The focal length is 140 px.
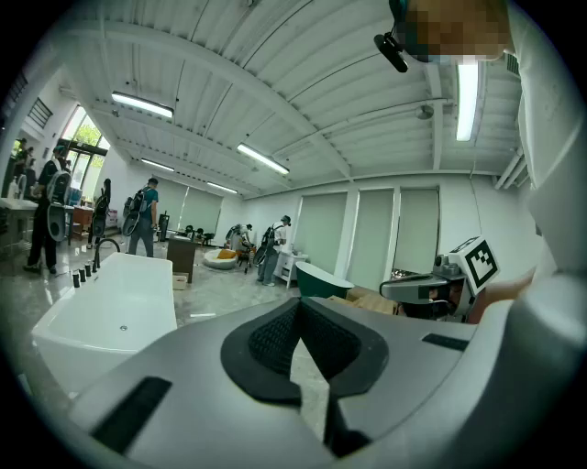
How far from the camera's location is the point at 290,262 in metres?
3.269

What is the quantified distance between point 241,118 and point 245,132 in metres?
0.360

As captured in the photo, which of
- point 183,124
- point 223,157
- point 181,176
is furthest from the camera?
point 181,176

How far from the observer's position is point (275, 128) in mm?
2036

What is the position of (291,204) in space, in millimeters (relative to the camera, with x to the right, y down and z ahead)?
(-143, -842, 4386)

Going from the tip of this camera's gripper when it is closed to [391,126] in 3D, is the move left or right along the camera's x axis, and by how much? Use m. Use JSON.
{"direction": "right", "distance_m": 1.363}

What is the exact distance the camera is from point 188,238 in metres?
2.203

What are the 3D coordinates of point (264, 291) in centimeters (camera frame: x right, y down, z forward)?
(-63.9, 126.0, 267.3)

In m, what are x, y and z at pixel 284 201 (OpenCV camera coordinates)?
(-0.368, -0.980, 4.607)

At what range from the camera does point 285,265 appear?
3.352 meters

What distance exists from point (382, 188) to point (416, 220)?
3.203ft

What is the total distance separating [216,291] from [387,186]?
3902 mm

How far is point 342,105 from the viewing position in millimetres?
1377

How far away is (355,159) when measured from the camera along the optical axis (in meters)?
2.511

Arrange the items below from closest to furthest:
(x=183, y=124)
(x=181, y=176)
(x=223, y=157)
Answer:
(x=183, y=124)
(x=223, y=157)
(x=181, y=176)

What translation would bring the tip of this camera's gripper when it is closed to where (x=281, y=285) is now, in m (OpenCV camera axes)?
(-0.368, 1.302, 3.164)

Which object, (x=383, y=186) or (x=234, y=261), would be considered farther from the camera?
(x=234, y=261)

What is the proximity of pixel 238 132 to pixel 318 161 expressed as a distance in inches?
69.14

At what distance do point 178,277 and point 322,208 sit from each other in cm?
351.7

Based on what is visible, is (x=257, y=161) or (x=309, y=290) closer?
(x=309, y=290)

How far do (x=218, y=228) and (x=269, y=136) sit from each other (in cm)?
419.3

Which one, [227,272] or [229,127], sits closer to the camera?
[229,127]

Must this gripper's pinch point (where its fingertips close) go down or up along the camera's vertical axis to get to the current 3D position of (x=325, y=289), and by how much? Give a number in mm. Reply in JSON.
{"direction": "down", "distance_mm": 993}

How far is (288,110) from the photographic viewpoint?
150.0 centimetres

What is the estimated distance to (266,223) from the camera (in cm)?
505.0

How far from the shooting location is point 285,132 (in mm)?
2107

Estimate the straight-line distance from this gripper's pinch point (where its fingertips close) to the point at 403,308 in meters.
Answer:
0.212
